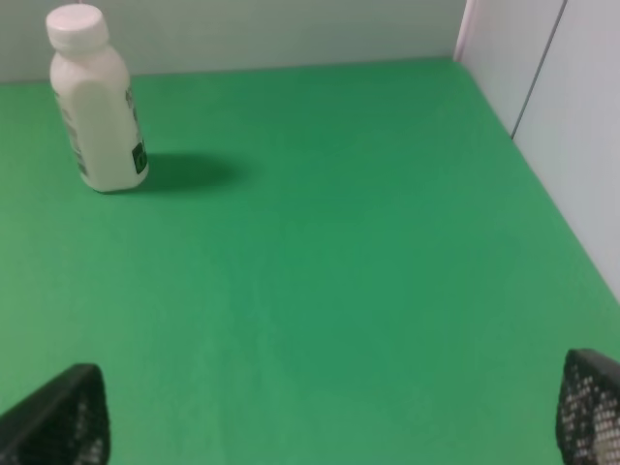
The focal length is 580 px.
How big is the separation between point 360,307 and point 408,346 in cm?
4.6

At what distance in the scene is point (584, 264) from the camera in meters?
0.475

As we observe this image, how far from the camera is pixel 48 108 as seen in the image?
0.602 meters

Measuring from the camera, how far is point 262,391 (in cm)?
38.7

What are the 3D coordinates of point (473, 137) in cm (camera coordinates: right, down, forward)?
(16.8, -10.1, 59.2)

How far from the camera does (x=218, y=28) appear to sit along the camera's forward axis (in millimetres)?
626

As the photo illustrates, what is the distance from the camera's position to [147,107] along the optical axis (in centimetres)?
61.1

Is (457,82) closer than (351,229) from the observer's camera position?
No

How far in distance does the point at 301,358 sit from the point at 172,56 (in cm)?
39.4

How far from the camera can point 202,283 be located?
44.9cm

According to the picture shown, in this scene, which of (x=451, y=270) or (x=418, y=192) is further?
(x=418, y=192)

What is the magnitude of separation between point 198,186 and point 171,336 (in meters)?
0.161

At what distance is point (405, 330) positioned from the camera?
1.391ft

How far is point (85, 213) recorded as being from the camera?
49.8cm

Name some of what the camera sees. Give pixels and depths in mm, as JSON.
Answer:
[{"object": "white side wall", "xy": [563, 116], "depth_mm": 505}]

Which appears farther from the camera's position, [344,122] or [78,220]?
[344,122]

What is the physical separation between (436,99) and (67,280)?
1.367 feet

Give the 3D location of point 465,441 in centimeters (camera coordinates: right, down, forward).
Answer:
(9.9, 12.8, 36.7)
